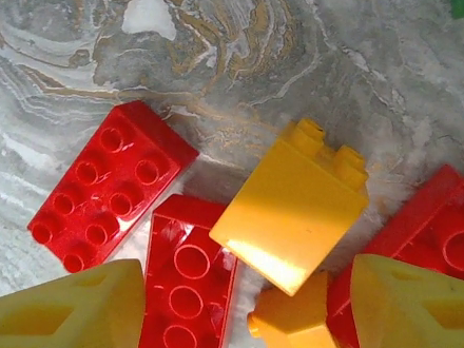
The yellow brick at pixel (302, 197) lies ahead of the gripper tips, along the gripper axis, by 3 cm.
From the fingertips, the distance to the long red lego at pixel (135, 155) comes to 7 cm.
